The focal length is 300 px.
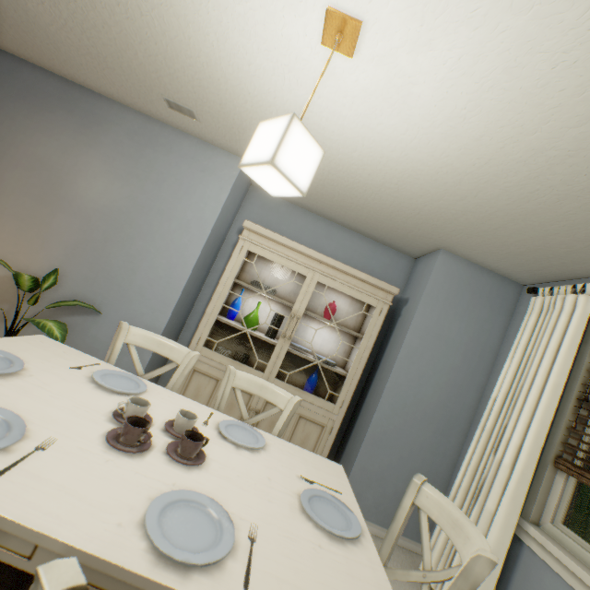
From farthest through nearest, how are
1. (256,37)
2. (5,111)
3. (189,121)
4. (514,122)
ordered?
1. (5,111)
2. (189,121)
3. (256,37)
4. (514,122)

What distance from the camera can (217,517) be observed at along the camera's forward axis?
0.81m

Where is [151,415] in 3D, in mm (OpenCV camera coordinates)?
(-590, 495, 1214)

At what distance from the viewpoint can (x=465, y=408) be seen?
2.59 metres

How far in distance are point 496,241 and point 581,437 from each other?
4.43 ft

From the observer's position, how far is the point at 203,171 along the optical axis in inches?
103

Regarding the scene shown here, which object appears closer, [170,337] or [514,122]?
[514,122]

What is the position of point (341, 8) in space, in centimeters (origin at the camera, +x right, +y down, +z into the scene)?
(17, -107, 110)

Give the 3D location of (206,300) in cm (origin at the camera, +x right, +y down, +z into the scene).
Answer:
(-92, 6, 306)

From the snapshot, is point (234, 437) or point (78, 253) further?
point (78, 253)

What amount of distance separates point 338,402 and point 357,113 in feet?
7.02

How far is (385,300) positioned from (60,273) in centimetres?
281

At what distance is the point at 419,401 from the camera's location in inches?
101

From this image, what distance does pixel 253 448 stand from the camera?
1279 millimetres

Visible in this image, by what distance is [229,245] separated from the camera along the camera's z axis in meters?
3.11

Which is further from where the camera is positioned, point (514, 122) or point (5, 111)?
point (5, 111)

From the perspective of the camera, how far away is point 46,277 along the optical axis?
7.30ft

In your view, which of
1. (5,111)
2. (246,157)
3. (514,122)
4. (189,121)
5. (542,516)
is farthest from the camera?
(5,111)

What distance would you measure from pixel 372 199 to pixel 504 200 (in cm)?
90

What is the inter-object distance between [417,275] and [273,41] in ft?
7.51

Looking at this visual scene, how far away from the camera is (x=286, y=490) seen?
1104mm

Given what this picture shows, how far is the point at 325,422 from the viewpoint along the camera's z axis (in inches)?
100

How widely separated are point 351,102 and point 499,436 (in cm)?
231
